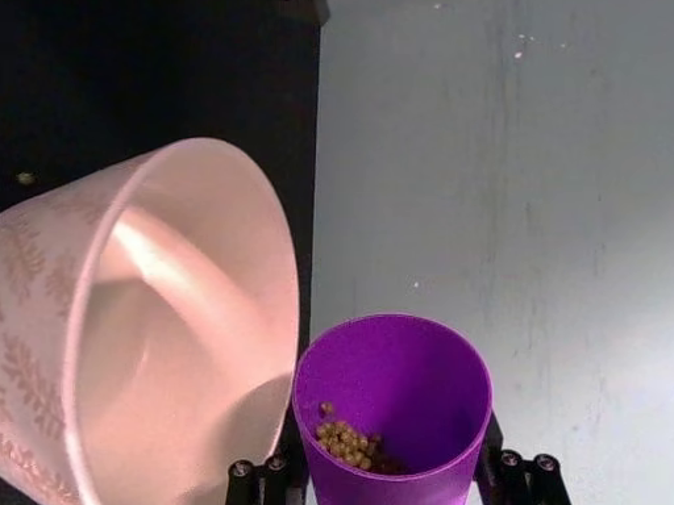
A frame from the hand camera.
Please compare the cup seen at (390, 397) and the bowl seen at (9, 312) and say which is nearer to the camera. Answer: bowl
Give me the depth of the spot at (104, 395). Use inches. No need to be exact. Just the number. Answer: 8
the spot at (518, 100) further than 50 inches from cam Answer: No
